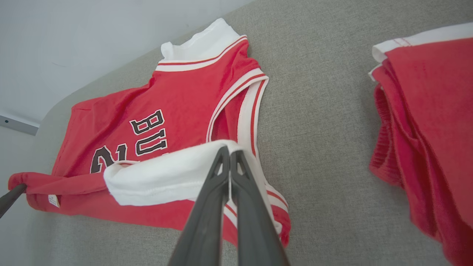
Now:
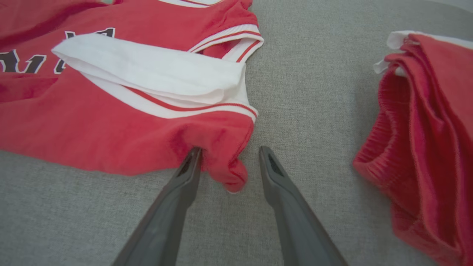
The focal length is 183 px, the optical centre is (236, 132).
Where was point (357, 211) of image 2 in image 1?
[382, 205]
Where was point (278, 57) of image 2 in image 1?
[284, 87]
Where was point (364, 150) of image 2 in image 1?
[376, 154]
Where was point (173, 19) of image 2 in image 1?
[195, 84]
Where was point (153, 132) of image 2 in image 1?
hidden
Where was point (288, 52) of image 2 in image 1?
[291, 78]
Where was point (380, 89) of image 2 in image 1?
[375, 101]
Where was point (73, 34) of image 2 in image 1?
[135, 122]
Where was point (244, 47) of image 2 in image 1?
[255, 90]
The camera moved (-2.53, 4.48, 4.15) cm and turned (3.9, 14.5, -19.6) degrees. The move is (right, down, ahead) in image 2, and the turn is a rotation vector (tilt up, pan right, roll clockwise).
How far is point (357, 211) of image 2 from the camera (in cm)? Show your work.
Same point in image 1: (382, 205)
Lens distortion: small
Corrected for the turn = (382, 205) rotated by (-3.9, -14.5, 19.6) degrees = (292, 242)
Disparity in x = 292 - 357 = -65 px
Pixels from centre = 292 - 236 = 56 px
Depth = (focal length × move right - pixels from centre × move ahead) / disparity = (183 × (-2.53) - 56 × 4.15) / (-65) = (-462.99 - 232.4) / (-65) = -695.39 / (-65) = 10.7 cm
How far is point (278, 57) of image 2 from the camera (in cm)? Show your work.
Same point in image 1: (284, 87)
Lens distortion: small
Corrected for the turn = (284, 87) rotated by (-3.9, -14.5, 19.6) degrees = (247, 111)
Disparity in y = 111 - 57 = 54 px
Pixels from centre = 111 - 132 = -21 px
Depth = (focal length × move down - pixels from centre × move ahead) / disparity = (183 × 4.48 - (-21) × 4.15) / 54 = (819.84 - (-87.15)) / 54 = 906.99 / 54 = 16.8 cm
